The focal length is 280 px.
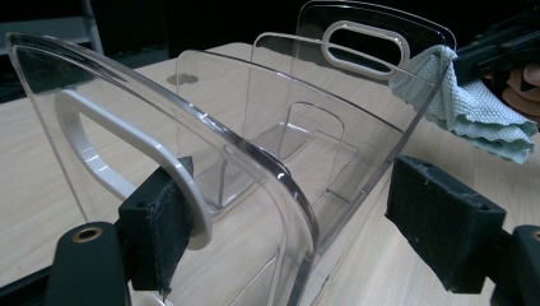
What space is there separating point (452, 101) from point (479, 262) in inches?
7.62

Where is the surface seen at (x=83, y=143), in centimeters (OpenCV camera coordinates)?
(-8.0, -0.4, 11.7)

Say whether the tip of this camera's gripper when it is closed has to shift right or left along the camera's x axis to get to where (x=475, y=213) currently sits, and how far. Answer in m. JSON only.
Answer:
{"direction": "right", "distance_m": 0.039}

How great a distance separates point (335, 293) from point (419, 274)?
2.71 inches

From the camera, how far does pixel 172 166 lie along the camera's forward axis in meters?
0.08

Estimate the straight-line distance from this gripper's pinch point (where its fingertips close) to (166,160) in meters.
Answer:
0.05

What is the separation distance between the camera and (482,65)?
0.23 m

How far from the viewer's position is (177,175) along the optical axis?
3.10 inches

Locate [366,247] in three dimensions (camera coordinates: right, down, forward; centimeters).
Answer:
(7.5, 7.4, 21.7)

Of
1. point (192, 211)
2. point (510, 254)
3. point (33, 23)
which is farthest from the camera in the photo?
point (33, 23)

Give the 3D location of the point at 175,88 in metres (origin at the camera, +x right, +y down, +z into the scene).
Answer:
(-0.140, -0.095, 0.407)

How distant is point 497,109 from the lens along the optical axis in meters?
0.23

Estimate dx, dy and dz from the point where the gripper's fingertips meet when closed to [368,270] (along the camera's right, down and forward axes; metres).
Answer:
(0.062, 0.079, 0.088)

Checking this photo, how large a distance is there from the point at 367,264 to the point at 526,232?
158 mm

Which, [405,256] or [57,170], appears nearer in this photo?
[405,256]

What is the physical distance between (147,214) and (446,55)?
0.26 m

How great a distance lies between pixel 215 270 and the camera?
18.6 centimetres

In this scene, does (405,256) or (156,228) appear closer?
(156,228)

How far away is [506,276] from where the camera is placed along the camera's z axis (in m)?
0.06

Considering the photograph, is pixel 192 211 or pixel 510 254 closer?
pixel 510 254

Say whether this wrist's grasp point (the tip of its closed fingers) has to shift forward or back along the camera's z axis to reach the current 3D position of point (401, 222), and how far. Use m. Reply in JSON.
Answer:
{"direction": "back", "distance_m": 0.021}

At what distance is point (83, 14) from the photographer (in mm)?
1657

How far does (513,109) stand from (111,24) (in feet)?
7.58

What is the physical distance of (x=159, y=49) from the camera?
2.32 meters

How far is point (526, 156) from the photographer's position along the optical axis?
237mm

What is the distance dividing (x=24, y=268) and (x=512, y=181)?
45.2 cm

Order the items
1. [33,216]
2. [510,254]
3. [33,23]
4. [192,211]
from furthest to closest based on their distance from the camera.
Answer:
[33,23] > [33,216] > [192,211] > [510,254]
